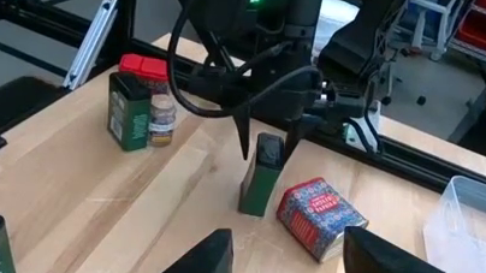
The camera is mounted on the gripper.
In a straight line, how far is the small jar at 163,102 from the fingertips? Give it in cm. A rough figure will do. Digits only.
Answer:
41
